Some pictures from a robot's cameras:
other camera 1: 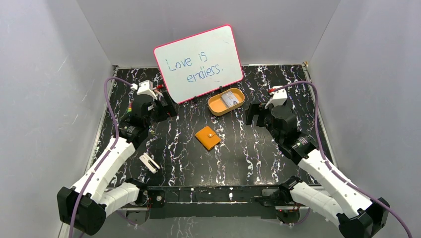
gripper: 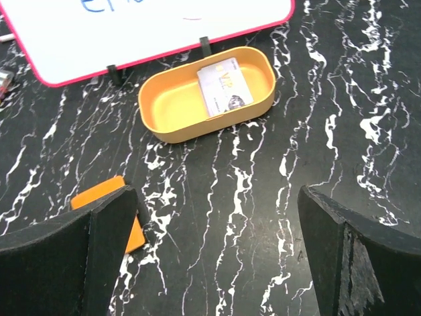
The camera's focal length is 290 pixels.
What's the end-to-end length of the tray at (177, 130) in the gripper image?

About 7.6 inches.

